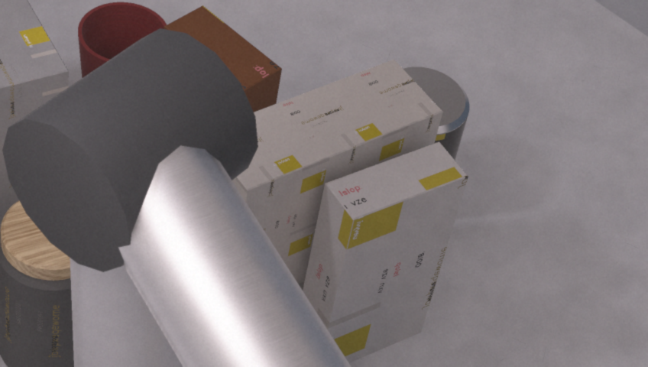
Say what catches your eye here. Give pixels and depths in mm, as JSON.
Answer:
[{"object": "box", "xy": [383, 248], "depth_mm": 1108}]

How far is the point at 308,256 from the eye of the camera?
1147mm

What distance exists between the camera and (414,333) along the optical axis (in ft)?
4.027

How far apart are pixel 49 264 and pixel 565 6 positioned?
0.655 metres

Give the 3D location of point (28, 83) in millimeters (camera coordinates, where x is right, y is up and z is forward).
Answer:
(-193, 65, 1052)

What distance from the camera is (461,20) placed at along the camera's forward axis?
1.486 m

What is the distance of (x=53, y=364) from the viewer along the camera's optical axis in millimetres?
1130

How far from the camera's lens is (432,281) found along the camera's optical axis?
118.3cm

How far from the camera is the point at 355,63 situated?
1426 millimetres

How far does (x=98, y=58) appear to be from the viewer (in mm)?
1224

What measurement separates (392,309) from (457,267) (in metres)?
0.119

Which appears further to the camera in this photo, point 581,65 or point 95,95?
point 581,65

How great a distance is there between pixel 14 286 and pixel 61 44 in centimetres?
36.7

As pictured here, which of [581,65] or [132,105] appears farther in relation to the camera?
[581,65]

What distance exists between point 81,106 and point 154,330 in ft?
0.519

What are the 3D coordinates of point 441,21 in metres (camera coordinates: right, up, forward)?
(0.108, 0.150, 1.481)

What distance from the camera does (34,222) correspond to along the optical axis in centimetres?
83.5

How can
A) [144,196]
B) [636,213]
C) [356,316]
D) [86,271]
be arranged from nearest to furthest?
[144,196], [86,271], [356,316], [636,213]
